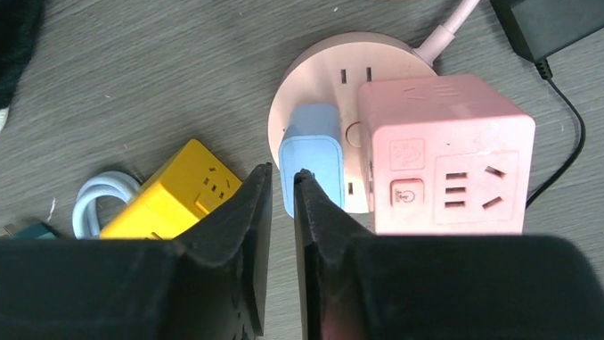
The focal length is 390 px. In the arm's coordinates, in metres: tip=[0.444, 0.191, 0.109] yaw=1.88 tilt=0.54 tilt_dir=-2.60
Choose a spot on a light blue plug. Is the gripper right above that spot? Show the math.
Light blue plug: at (311, 152)
Going straight down, the gripper lands at: (287, 160)
Offset right in the picture ≈ 0.010 m
Offset up in the picture ≈ 0.005 m
Picture right, in the arm's axes = (cos(yaw), sin(yaw)) = (cos(1.88), sin(1.88)) = (-0.304, 0.953)
Picture up, in the arm's axes = (-sin(yaw), cos(yaw)) = (-0.953, -0.304)
Move = offset right × picture right + offset up × picture up = 0.010 × (-0.304, 0.953) + 0.005 × (-0.953, -0.304) = (-0.008, 0.008) m
New position = tip + move = (0.444, 0.191) + (-0.008, 0.008) = (0.436, 0.199) m
Length of the move = √((-0.008)² + 0.008²) = 0.011 m
Lined up (within 0.02 m)? 0.011 < 0.02, so yes
